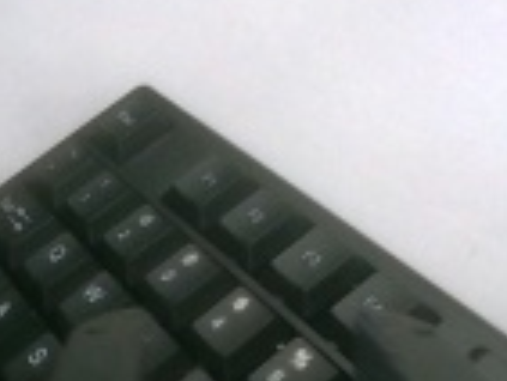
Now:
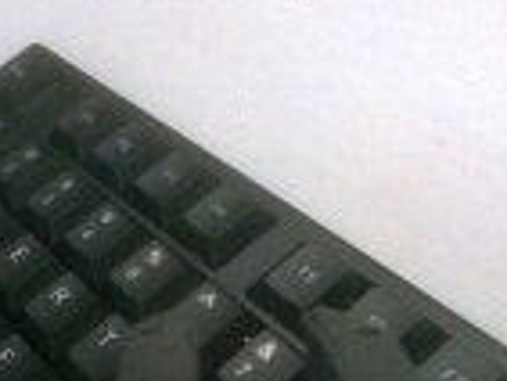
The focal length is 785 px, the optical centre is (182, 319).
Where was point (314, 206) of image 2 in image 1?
[466, 289]
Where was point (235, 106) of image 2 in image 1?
[366, 161]
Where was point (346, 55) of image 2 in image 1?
[493, 107]
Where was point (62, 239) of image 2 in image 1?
[184, 323]
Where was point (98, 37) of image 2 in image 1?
[206, 74]
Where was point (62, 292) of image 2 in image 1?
out of view
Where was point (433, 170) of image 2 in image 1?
out of view
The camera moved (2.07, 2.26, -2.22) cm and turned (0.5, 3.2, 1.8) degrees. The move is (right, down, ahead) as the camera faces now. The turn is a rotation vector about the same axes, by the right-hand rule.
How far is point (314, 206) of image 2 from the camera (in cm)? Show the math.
Same point in image 1: (466, 289)
Lens distortion: small
Corrected for the turn = (466, 289) rotated by (-0.5, -3.2, -1.8) degrees = (416, 288)
Shift in x = 416 - 314 = 102 px
Pixels from centre = 416 - 182 = 234 px
Depth = (focal length · move right - pixels from centre · move ahead) / shift = (785 · 2.07 - 234 · (-2.22)) / 102 = (1624.95 - (-519.48)) / 102 = 2144.43 / 102 = 21.0 cm
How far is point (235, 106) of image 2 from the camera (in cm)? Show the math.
Same point in image 1: (366, 161)
Lens distortion: small
Corrected for the turn = (366, 161) rotated by (-0.5, -3.2, -1.8) degrees = (315, 165)
Shift in x = 315 - 235 = 80 px
Pixels from centre = 315 - 182 = 133 px
Depth = (focal length · move right - pixels from centre · move ahead) / shift = (785 · 2.07 - 133 · (-2.22)) / 80 = (1624.95 - (-295.26)) / 80 = 1920.21 / 80 = 24.0 cm
